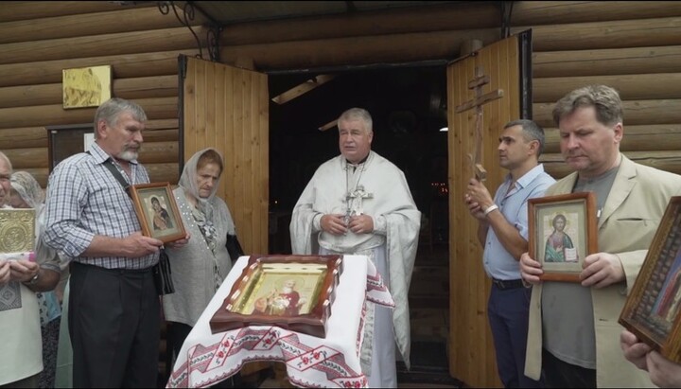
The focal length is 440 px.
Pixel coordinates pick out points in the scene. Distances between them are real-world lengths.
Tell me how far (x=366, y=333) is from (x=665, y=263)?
1.46 m

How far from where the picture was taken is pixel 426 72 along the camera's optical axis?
301 inches

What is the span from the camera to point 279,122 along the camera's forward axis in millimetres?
10539

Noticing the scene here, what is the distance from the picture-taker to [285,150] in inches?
459

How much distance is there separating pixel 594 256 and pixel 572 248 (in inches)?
4.7

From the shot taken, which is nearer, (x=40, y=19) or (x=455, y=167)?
(x=455, y=167)

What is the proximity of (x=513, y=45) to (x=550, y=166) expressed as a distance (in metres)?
1.03

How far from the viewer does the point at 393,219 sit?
9.88ft

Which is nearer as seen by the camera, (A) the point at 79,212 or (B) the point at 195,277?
(A) the point at 79,212

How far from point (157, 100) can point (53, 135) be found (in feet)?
3.85

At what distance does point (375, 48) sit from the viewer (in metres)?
3.86

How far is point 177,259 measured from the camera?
292 centimetres

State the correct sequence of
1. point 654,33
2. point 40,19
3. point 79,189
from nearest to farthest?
point 79,189, point 654,33, point 40,19

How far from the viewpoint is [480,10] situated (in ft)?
12.1

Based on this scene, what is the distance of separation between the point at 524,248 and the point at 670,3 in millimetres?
2635

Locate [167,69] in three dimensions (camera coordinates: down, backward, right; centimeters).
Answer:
(-121, -427, -167)

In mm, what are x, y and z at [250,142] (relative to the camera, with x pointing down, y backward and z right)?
(-479, -4070, -831)

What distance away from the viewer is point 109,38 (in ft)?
14.4

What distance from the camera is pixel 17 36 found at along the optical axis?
4609 millimetres

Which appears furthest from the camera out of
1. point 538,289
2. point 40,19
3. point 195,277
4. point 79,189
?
point 40,19

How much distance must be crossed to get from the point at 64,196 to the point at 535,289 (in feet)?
8.10

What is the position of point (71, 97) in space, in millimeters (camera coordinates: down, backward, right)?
(-957, -4391, -2670)

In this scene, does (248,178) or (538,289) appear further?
(248,178)
